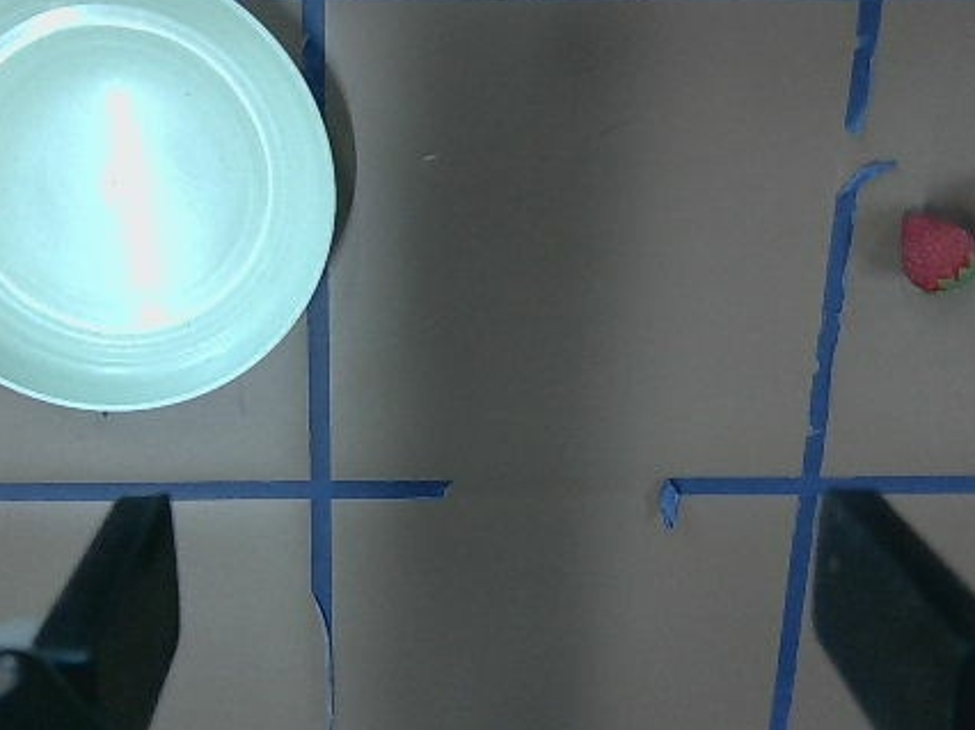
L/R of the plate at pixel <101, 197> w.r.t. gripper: left
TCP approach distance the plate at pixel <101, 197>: 31 cm
